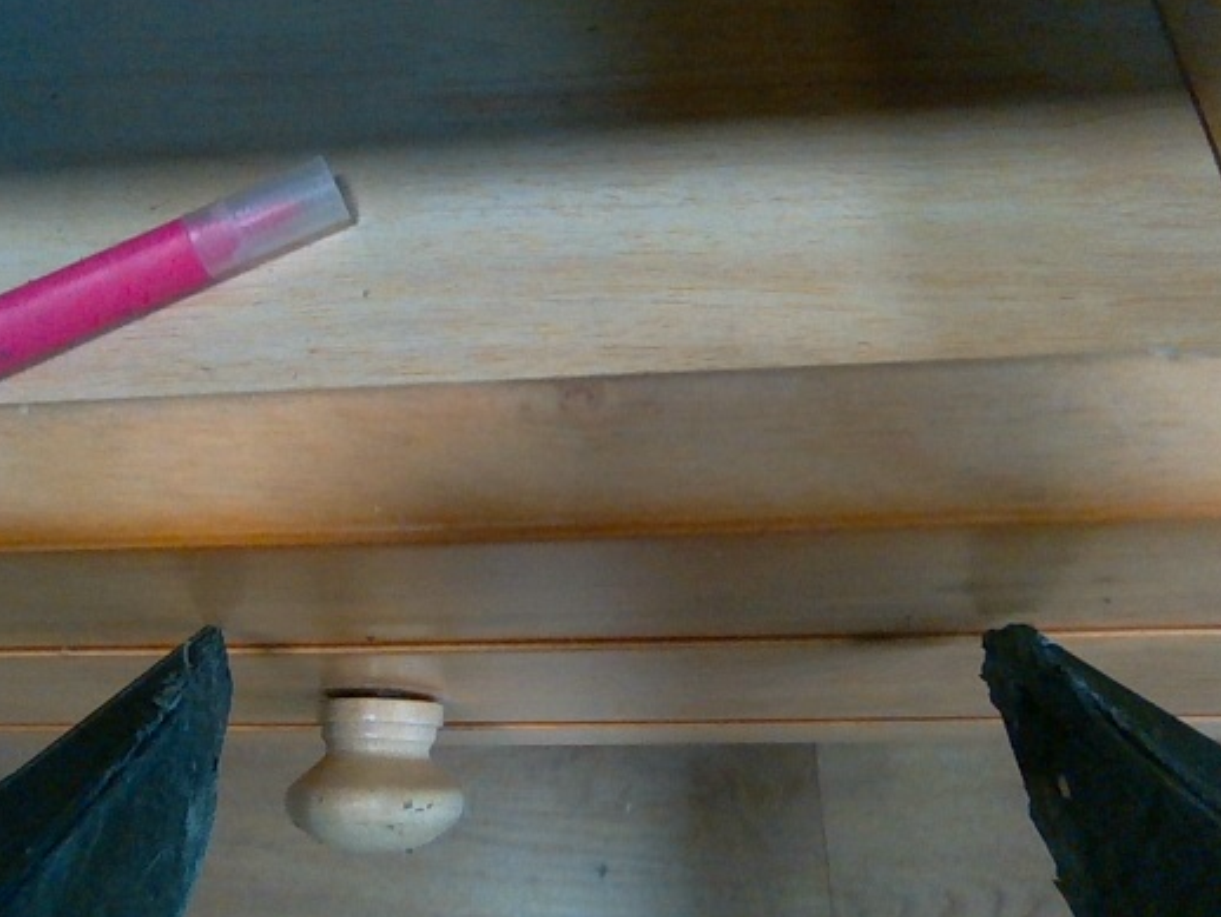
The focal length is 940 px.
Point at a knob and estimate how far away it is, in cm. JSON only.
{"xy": [375, 772], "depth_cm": 11.5}
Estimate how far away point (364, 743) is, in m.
0.12
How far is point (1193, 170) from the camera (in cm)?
19.4
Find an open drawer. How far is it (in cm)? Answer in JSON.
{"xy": [519, 465], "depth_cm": 7.4}
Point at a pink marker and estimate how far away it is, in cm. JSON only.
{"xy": [74, 317], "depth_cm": 19.1}
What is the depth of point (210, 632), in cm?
8.9
